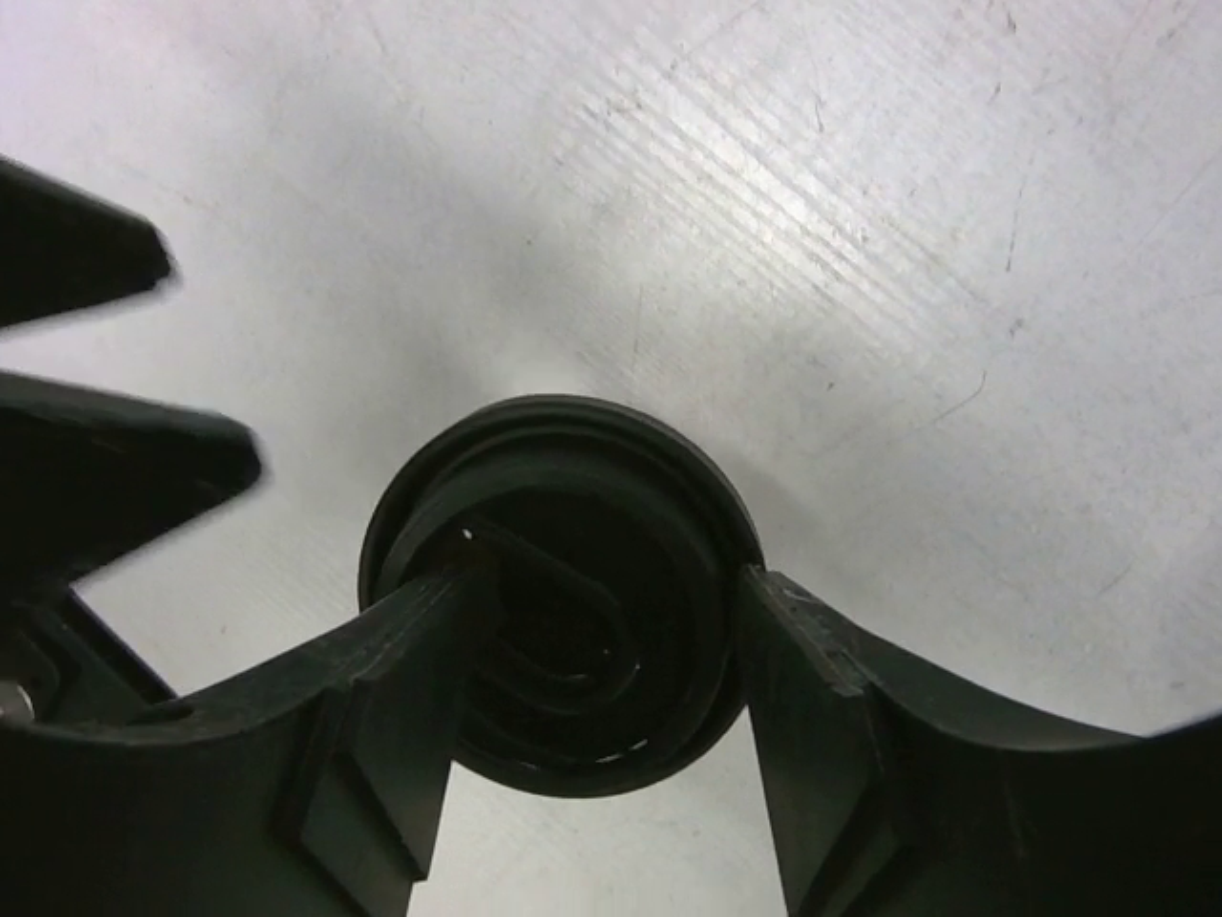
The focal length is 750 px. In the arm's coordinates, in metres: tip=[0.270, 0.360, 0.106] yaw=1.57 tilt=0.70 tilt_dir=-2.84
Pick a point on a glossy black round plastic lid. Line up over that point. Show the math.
Glossy black round plastic lid: pixel (617, 533)
Going straight down, the gripper lands at: (592, 550)
Error right in the picture ≈ 0.005 m
Error up in the picture ≈ 0.005 m
Picture right, in the arm's axes = (cos(yaw), sin(yaw)) = (cos(1.57), sin(1.57)) = (0.001, 1.000)
Picture up, in the arm's axes = (-sin(yaw), cos(yaw)) = (-1.000, 0.001)
Move = error right × picture right + error up × picture up = 0.005 × (0.001, 1.000) + 0.005 × (-1.000, 0.001) = (-0.005, 0.005) m
Goal = tip + move = (0.270, 0.360) + (-0.005, 0.005) = (0.265, 0.365) m
Distance to move = √((-0.005)² + 0.005²) = 0.007 m
Already lined up (within 0.02 m)? 0.007 < 0.02, so yes
